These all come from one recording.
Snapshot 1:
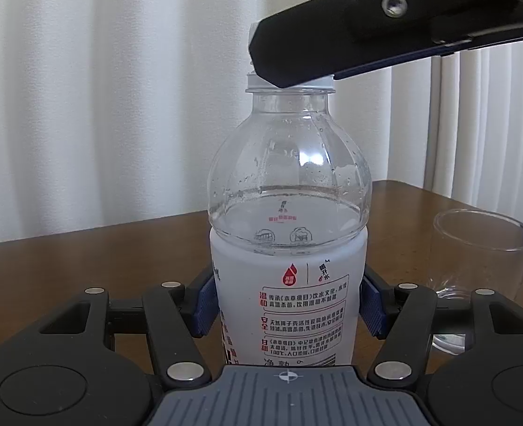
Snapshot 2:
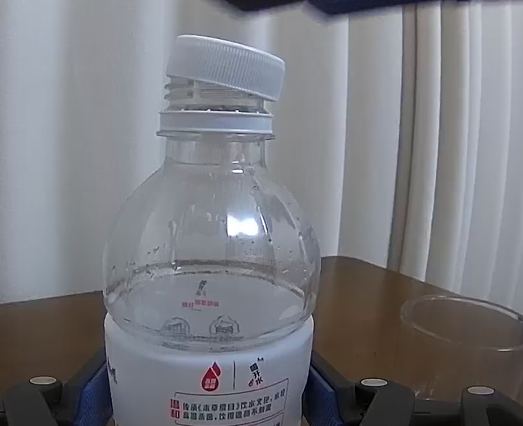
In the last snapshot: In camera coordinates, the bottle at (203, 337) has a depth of 11 centimeters.
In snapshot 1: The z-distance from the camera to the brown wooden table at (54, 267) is 32 centimeters.
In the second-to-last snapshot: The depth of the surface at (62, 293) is 28 centimeters.
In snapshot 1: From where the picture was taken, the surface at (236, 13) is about 44 centimeters away.
